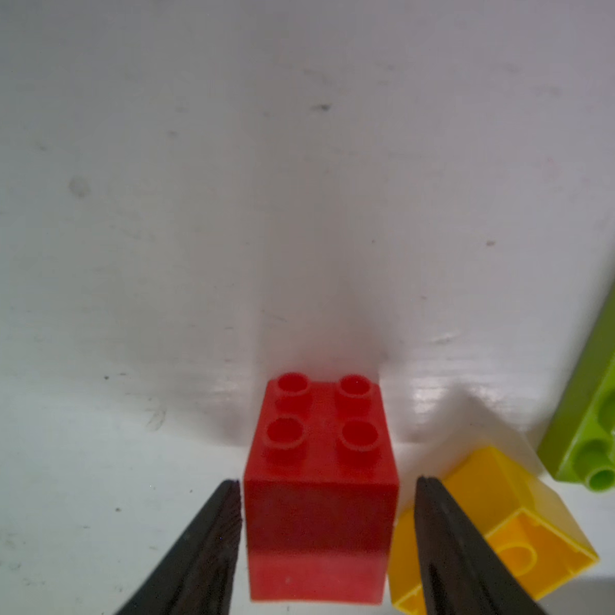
For the tool tip to get to the red lego at pixel (319, 457), move it 2 millimetres left, 27 millimetres up and 9 millimetres back.
